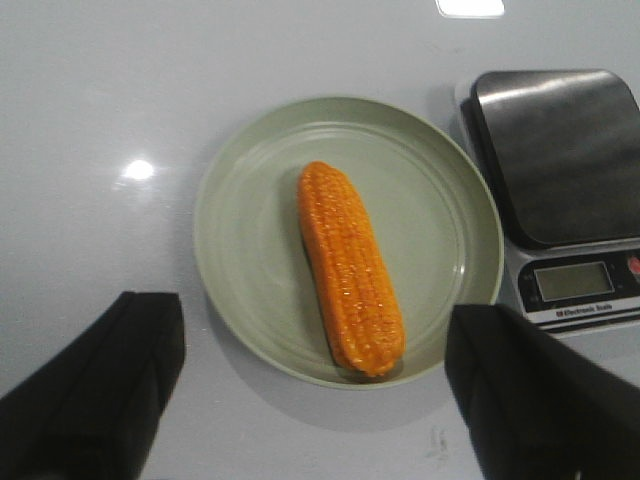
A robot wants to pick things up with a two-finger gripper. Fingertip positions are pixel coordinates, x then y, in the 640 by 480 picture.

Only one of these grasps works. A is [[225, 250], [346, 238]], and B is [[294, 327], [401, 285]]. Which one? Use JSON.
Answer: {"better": "B", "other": "finger_hits_object"}

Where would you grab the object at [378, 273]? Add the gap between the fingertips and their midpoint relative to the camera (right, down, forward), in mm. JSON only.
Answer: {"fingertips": [[293, 277], [385, 259]], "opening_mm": 61, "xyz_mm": [13, 32, 306]}

